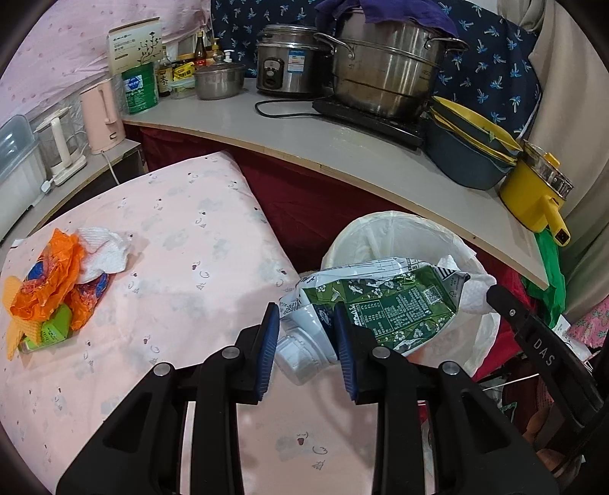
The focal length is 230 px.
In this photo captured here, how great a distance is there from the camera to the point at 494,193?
421mm

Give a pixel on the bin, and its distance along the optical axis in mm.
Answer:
[384,228], 336 mm

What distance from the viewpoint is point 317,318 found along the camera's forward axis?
11.6cm

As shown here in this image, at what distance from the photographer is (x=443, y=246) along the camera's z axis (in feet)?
1.055

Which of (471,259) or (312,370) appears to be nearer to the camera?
(312,370)

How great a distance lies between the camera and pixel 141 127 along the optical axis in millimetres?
571

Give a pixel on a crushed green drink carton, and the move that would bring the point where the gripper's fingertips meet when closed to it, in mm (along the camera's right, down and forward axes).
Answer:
(384, 301), offset (53, 2, 17)

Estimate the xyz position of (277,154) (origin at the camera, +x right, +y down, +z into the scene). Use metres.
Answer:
(-0.050, -0.165, 0.393)

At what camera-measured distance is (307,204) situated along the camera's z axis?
582mm

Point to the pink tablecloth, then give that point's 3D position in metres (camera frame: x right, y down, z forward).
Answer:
(183,244), at (-0.156, -0.003, 0.271)

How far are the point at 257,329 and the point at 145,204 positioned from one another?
0.344 metres

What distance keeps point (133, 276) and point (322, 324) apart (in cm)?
25.2

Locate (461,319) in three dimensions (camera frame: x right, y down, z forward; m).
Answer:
(0.231, 0.107, 0.279)

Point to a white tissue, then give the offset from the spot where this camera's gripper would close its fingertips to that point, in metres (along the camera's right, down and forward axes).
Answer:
(103, 251), offset (-0.252, -0.029, 0.082)

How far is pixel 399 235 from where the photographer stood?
347 millimetres

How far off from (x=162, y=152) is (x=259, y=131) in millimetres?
477

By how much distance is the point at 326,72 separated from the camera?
607 millimetres

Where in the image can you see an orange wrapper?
[46,278]

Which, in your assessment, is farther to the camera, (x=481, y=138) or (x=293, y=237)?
(x=293, y=237)

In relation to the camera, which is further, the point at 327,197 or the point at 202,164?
the point at 327,197

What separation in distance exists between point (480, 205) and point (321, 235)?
411 mm

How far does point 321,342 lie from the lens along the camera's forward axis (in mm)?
110
